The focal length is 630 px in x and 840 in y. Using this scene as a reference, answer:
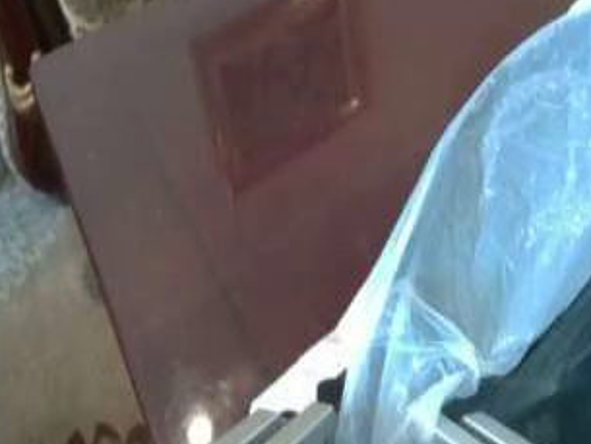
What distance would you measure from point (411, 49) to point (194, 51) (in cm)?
30.5

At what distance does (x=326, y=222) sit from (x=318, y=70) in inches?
8.25

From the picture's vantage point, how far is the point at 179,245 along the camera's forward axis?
2.263ft

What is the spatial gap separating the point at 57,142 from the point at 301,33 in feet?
1.110

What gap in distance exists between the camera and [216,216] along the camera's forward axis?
0.705 metres

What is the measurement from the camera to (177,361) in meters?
0.607

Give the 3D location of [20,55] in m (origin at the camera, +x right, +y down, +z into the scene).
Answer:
(-0.568, -0.261, 1.322)

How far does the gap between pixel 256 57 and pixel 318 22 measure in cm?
9.7

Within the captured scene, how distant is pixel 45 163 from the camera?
1.464 m

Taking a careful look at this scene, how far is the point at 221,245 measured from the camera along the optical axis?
67.9 cm

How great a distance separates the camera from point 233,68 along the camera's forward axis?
2.804ft

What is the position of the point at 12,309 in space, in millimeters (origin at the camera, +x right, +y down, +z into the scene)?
(-605, 137, 1391)

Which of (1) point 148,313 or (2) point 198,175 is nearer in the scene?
(1) point 148,313

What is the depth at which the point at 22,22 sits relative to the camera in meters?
1.304

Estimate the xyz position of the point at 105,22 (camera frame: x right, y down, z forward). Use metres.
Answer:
(-0.389, -0.310, 1.304)

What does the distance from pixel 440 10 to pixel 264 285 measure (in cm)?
41.0

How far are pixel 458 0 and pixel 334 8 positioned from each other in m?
0.174

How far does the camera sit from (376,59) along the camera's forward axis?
81.5cm

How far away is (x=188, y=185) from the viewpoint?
2.427ft
